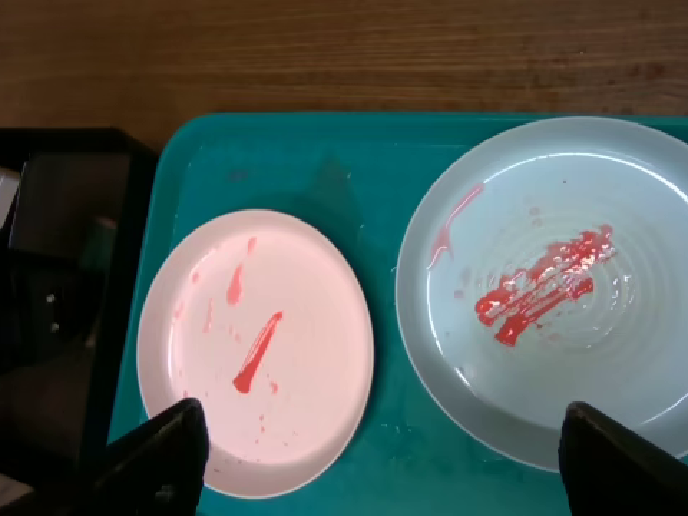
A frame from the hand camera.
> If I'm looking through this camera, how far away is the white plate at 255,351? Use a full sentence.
From where the picture was taken, the white plate at 255,351 is about 33.0 centimeters away.
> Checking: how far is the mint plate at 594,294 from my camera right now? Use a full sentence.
The mint plate at 594,294 lies at roughly 24.4 centimeters from the camera.
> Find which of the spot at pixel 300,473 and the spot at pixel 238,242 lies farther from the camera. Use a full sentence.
Measured from the camera, the farther of the spot at pixel 300,473 and the spot at pixel 238,242 is the spot at pixel 238,242.
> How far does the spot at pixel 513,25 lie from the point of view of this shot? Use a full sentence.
The distance from the camera to the spot at pixel 513,25 is 28.7 centimeters.
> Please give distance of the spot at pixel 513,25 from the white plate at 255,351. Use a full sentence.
Measured in 3D, the distance from the spot at pixel 513,25 to the white plate at 255,351 is 27.6 centimeters.
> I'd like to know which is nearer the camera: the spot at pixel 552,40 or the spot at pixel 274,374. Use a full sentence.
Of the two, the spot at pixel 552,40 and the spot at pixel 274,374, the one nearest the camera is the spot at pixel 552,40.
